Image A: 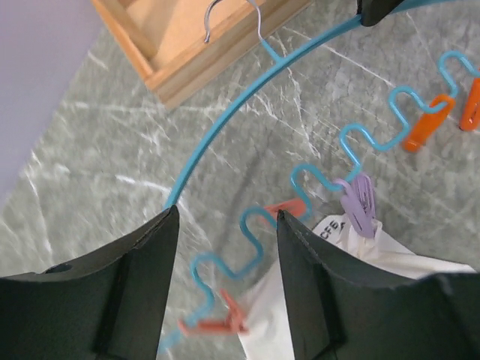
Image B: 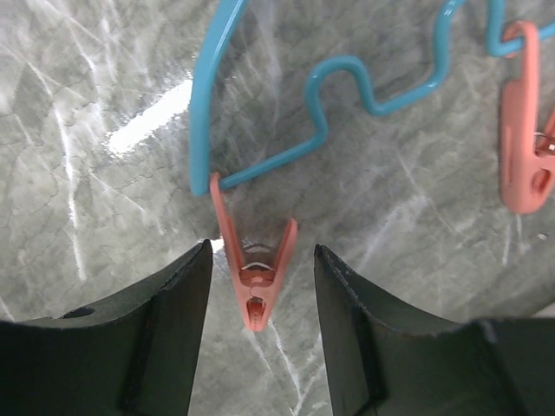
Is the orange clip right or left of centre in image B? right
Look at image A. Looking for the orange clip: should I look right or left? right
